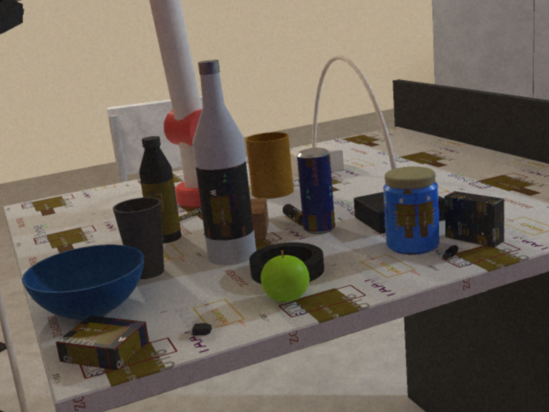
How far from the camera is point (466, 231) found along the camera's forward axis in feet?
3.422

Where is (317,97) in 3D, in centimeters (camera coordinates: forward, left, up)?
(148.2, -9.2, 23.1)

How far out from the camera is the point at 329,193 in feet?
3.689

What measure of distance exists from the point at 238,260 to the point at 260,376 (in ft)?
4.399

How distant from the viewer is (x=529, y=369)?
1.579m

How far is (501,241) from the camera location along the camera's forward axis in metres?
1.029

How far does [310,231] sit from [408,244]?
18.8cm

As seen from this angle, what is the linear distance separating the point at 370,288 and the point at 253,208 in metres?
0.297

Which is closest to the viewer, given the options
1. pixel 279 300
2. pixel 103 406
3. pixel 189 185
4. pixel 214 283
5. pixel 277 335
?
pixel 103 406

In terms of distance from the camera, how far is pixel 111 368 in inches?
30.96

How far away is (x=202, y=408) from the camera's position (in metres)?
2.161

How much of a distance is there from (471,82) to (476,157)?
1.227 m

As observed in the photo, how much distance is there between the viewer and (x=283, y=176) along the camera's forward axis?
1344 millimetres

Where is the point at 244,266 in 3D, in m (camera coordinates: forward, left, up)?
(1.038, 0.044, -0.091)

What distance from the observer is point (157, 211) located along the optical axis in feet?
3.302

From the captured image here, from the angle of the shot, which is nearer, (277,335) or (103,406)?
(103,406)

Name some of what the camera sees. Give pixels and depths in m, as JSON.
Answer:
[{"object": "box", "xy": [102, 342], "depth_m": 0.793}, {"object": "cup", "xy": [143, 231], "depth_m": 1.000}, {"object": "bottle", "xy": [222, 175], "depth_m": 1.007}]
